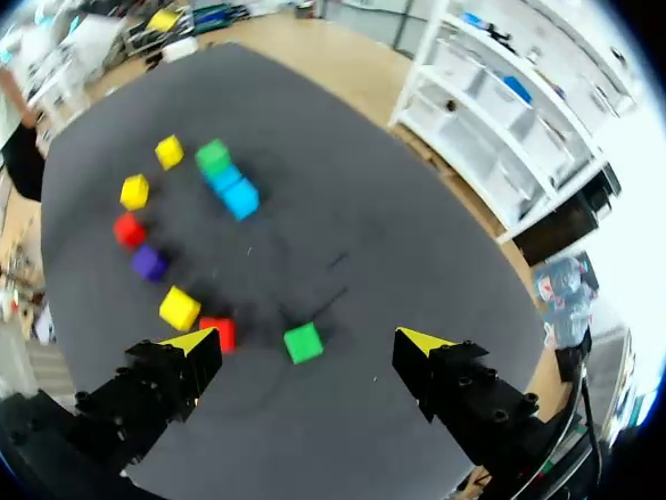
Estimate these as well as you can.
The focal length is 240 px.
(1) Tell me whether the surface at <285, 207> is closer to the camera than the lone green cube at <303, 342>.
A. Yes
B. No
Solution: B. No
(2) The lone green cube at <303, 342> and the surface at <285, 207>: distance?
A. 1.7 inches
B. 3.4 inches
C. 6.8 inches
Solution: C. 6.8 inches
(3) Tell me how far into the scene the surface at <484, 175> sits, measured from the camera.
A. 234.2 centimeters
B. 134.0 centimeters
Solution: B. 134.0 centimeters
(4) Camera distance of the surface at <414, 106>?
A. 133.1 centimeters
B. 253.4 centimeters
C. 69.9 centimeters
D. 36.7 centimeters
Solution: A. 133.1 centimeters
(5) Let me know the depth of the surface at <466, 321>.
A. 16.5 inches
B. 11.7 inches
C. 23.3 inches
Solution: B. 11.7 inches
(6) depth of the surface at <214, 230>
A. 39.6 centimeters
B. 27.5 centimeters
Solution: B. 27.5 centimeters
